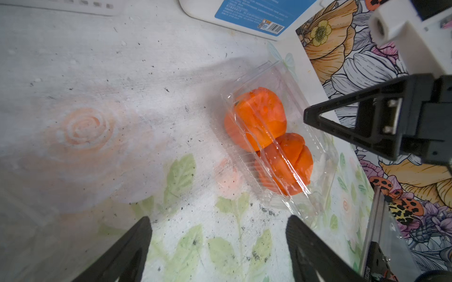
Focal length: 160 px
the orange fruit at pixel (258, 108) breadth	8.0 centimetres
distance camera to the container at pixel (267, 166)	18.9 centimetres
distance camera to the white basket	16.7 centimetres
